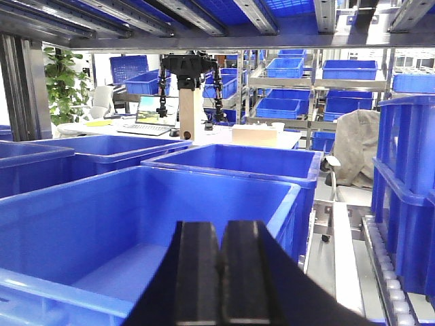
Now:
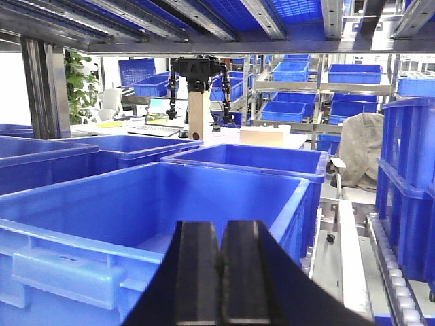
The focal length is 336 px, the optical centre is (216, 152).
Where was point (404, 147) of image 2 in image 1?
[402, 149]
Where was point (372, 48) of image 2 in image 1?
[368, 42]
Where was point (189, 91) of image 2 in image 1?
[180, 88]
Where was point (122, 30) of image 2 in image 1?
[103, 25]
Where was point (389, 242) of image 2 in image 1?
[385, 249]
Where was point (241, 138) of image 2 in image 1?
[234, 137]
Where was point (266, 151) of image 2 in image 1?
[258, 151]
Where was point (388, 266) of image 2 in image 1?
[385, 276]
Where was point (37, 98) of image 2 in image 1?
[15, 97]
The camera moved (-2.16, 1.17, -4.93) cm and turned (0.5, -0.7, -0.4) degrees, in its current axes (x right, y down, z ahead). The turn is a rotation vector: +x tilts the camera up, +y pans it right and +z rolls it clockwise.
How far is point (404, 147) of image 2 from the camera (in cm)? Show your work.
Match in image 1: (402, 149)
Lens distortion: small
Without the rotation = (402, 149) rotated by (-0.5, 0.7, 0.4) degrees = (407, 153)
Disparity in y = 153 - 147 = 6 px, too small to triangulate
Depth ≈ 67.2 cm
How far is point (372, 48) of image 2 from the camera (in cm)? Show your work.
Match in image 1: (368, 42)
Lens distortion: small
Without the rotation = (368, 42) rotated by (-0.5, 0.7, 0.4) degrees = (373, 46)
Disparity in y = 46 - 48 = -2 px, too small to triangulate
Depth ≈ 82.9 cm
